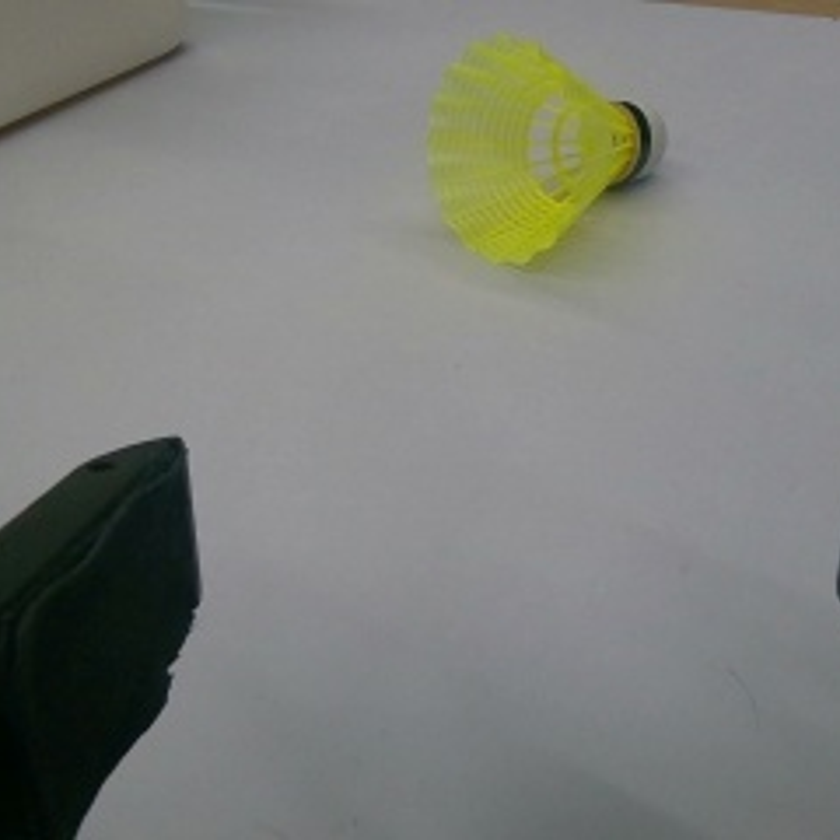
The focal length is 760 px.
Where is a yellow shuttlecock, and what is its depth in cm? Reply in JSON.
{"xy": [540, 145], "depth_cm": 26.0}
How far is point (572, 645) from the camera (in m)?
0.15
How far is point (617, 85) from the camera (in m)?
0.34
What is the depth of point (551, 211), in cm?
25.1
